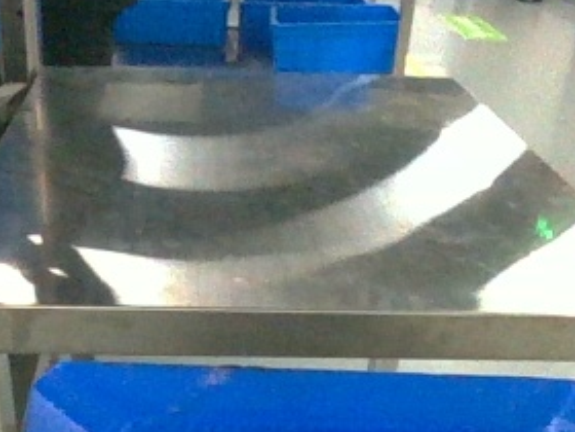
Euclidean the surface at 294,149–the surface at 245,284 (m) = 0.305
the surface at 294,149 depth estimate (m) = 0.877
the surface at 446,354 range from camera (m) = 0.592
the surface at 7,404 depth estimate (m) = 0.593
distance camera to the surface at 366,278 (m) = 0.620
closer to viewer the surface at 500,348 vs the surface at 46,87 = surface at 500,348
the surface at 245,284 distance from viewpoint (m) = 0.598
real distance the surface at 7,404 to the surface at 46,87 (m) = 0.520
